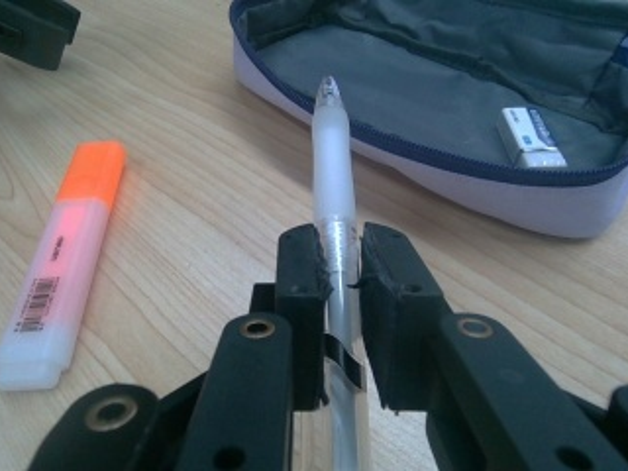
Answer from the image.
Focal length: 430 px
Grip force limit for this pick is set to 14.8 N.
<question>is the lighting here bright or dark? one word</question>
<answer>Bright</answer>
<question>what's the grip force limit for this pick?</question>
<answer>14.8 N</answer>
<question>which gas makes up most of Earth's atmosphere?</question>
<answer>Nitrogen</answer>
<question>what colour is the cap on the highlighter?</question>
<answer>The highlighter's cap is orange.</answer>
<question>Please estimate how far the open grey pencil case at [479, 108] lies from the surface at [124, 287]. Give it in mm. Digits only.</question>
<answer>199</answer>
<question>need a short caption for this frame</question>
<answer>A gripper holds a pen over a table beside an open pencil case.</answer>
